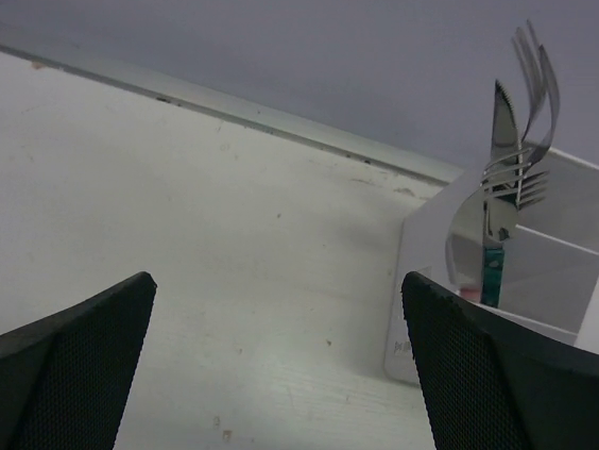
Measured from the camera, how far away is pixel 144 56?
364mm

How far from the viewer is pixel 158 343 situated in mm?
288

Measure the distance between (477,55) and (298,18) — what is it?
136 mm

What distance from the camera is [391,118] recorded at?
385 millimetres

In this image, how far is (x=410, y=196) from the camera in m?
0.39

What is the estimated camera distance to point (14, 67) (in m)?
0.33

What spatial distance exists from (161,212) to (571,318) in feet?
0.99

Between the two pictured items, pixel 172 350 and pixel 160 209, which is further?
pixel 160 209

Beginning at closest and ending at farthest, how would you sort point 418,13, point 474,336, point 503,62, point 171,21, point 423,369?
point 474,336 < point 423,369 < point 418,13 < point 503,62 < point 171,21

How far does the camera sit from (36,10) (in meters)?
0.34

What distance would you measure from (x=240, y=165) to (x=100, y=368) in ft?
0.84

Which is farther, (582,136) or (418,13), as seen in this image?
(582,136)

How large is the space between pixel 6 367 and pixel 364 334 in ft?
0.92

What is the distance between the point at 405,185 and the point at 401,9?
0.15 metres

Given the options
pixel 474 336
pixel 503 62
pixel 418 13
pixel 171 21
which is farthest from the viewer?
pixel 171 21

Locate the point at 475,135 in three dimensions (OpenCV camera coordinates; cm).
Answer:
(16.3, -8.2, 38.5)

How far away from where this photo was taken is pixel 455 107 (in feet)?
1.18

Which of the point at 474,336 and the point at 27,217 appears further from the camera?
the point at 27,217

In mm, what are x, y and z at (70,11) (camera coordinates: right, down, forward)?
(-188, -175, 338)

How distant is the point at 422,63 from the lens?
326 millimetres

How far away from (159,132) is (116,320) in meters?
0.25

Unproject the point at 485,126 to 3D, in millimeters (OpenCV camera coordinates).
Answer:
(167, -88, 372)

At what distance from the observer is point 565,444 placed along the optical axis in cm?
5.9
